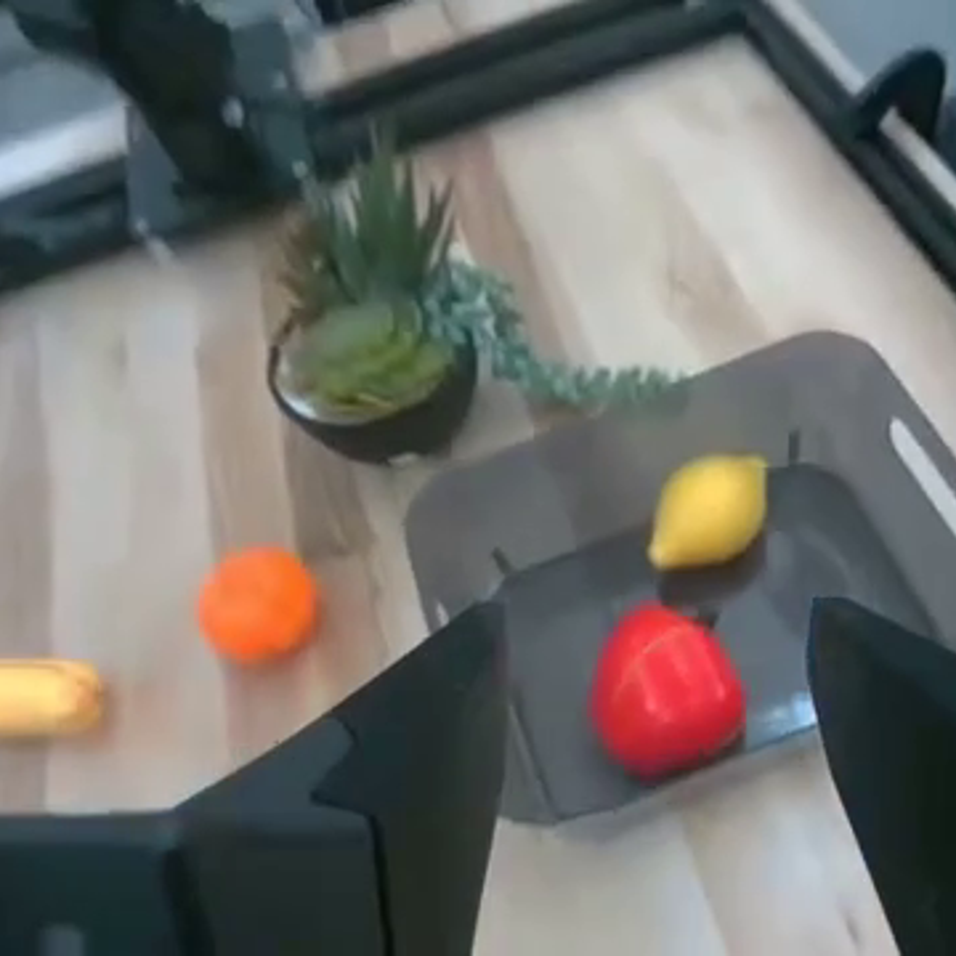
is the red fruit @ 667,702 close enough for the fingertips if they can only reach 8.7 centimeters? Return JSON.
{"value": false}
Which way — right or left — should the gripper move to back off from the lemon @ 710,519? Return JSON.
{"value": "left"}
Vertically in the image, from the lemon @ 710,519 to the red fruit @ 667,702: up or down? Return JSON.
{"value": "down"}
